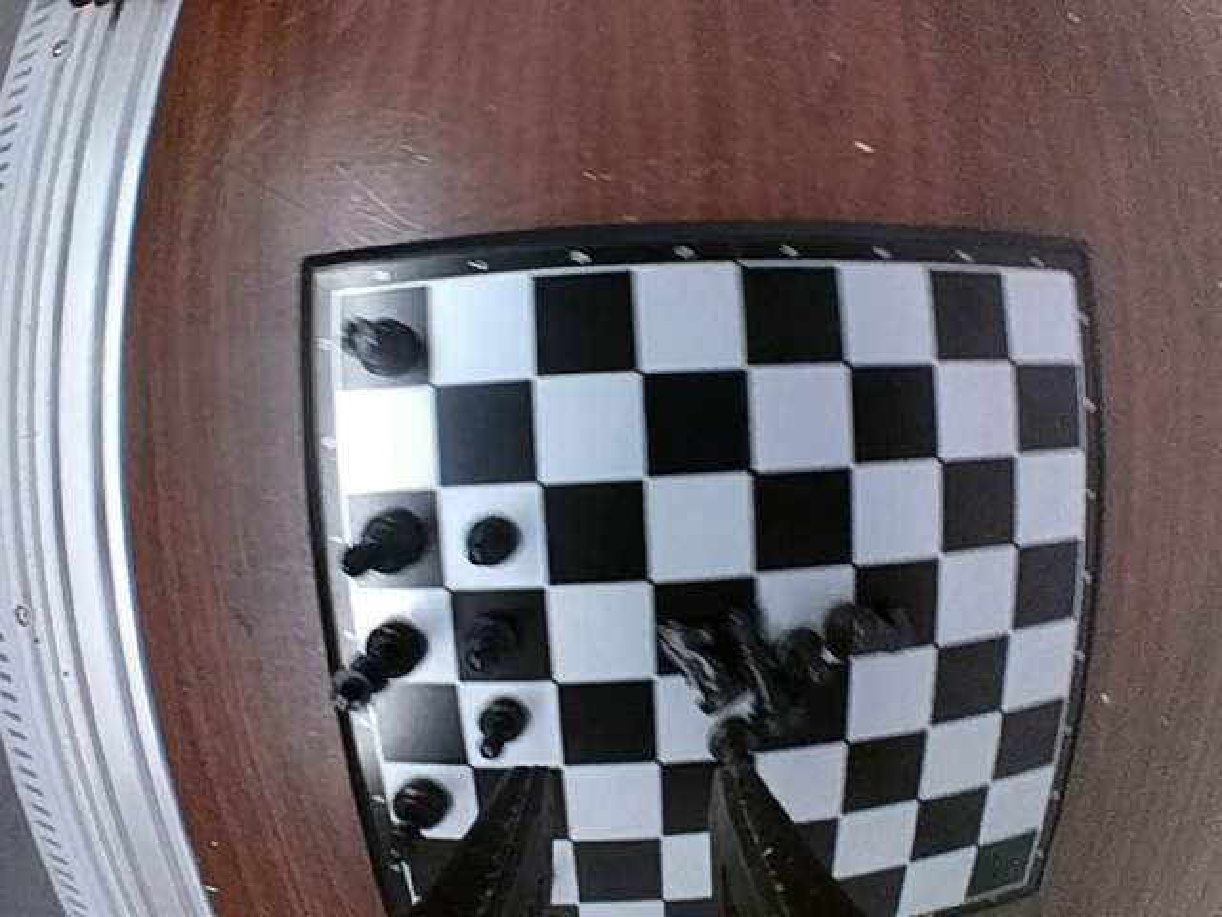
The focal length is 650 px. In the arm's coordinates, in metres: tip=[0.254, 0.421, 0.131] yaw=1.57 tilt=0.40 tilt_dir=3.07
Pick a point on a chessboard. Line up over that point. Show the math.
Chessboard: at (778, 421)
Spot straight below the gripper: (620, 628)
Error right in the picture ~ 0.049 m
Error up in the picture ~ 0.062 m
Picture right, in the arm's axes = (cos(yaw), sin(yaw)) = (cos(1.57), sin(1.57)) = (0.001, 1.000)
Picture up, in the arm's axes = (-sin(yaw), cos(yaw)) = (-1.000, 0.001)
Move = error right * picture right + error up * picture up = 0.049 * (0.001, 1.000) + 0.062 * (-1.000, 0.001) = (-0.062, 0.049) m
Target = tip + move = (0.254, 0.421) + (-0.062, 0.049) = (0.192, 0.470) m
Length of the move = sqrt((-0.062)**2 + 0.049**2) = 0.079 m
Lined up to begin with (within 0.02 m)? 0.079 >= 0.02, so no
